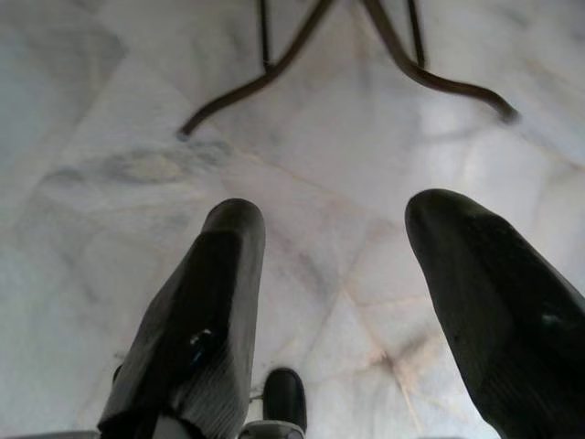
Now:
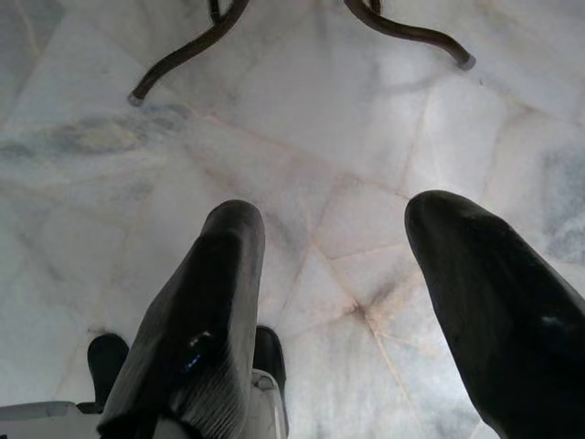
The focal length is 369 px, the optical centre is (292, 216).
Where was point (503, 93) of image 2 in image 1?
[547, 150]
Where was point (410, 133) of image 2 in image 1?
[449, 184]
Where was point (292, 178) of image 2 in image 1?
[328, 221]
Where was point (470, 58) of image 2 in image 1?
[515, 113]
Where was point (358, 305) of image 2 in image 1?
[387, 356]
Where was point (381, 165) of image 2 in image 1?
hidden
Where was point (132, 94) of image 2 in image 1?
[181, 130]
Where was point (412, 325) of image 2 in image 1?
[443, 383]
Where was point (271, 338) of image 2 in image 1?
[295, 382]
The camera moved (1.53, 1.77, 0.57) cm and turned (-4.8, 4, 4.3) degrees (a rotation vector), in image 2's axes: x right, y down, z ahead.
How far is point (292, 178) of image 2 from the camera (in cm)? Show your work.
Match in image 1: (328, 221)
Lens distortion: small
Corrected for the turn = (328, 221) rotated by (4.8, -4, -4.3) degrees = (301, 188)
Parallax in y = 188 − 178 = 10 px
Pixels from centre = 188 − 216 = -28 px
Depth = (focal length × move down − pixels from centre × move ahead) ÷ parallax = (369 × 1.77 − (-28) × 0.57) ÷ 10 = (653.13 − (-15.96)) ÷ 10 = 669.09 ÷ 10 = 66.9 cm
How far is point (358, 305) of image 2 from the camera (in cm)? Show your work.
Match in image 1: (387, 356)
Lens distortion: small
Corrected for the turn = (387, 356) rotated by (4.8, -4, -4.3) degrees = (366, 314)
Parallax in y = 314 − 305 = 9 px, too small to triangulate
Depth by eye ≈ 62.3 cm
